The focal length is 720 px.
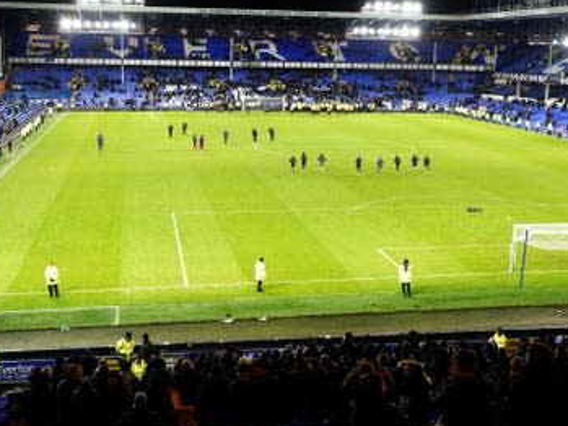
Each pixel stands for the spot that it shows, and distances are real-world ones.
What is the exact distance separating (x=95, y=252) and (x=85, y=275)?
239cm

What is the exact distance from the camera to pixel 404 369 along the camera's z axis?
8208mm

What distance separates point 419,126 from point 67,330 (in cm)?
5315

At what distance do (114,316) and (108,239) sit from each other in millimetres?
7328

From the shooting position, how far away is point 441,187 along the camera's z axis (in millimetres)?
35788

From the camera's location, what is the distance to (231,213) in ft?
96.6

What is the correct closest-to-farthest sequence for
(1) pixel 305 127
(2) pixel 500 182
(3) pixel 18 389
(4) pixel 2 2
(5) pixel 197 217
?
(3) pixel 18 389 → (5) pixel 197 217 → (2) pixel 500 182 → (1) pixel 305 127 → (4) pixel 2 2

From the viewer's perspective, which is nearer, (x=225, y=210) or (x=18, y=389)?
(x=18, y=389)

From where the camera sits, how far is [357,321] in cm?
1866

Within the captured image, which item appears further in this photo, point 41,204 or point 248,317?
point 41,204

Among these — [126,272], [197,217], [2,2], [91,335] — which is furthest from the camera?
[2,2]

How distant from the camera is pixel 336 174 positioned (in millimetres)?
38722

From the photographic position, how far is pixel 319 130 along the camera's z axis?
60.1 m

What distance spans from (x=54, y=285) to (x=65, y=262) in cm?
330

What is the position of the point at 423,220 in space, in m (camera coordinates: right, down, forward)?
(5.59, 0.28, 29.07)

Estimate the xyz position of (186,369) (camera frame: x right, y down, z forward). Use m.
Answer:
(-1.36, 2.18, 10.11)

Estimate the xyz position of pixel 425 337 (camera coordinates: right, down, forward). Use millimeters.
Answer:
(2924, 2569, 15133)

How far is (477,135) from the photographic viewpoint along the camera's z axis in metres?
59.6

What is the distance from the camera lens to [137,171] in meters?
38.8

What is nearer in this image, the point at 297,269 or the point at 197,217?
the point at 297,269

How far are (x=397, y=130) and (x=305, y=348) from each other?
50092mm

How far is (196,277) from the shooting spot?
71.6 feet

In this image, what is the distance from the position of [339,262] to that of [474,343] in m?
9.59
